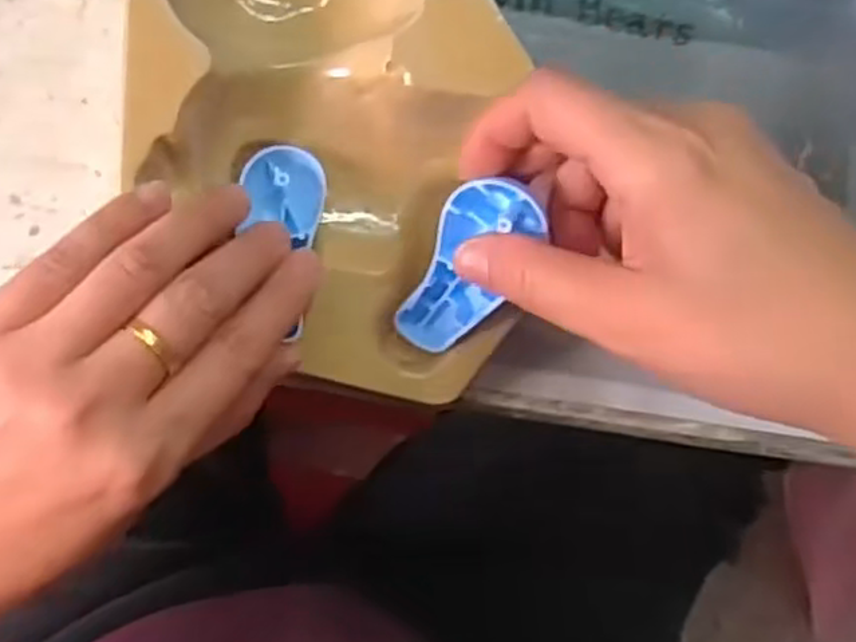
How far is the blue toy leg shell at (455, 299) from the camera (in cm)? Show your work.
Opposite edges: (521, 180), (416, 348)
Physical size ≈ 6.5 cm
Apparent size = √((521 − 416)² + (348 − 180)²) = 198 px
Focal length ≈ 890 px
Distance = focal length × physical size ÷ apparent size = 890 × 6.5 ÷ 198 = 29.2 cm
